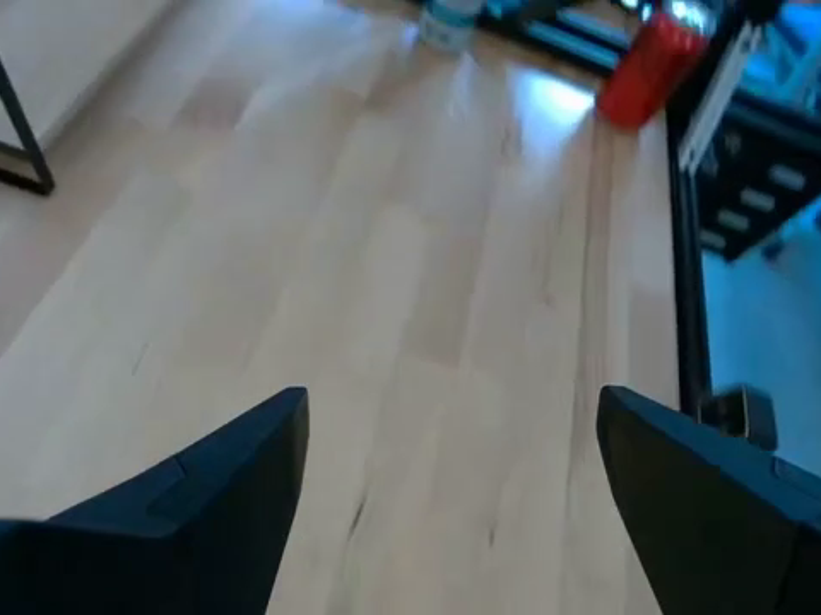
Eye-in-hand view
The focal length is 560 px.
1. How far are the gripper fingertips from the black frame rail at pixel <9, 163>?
0.404 m.
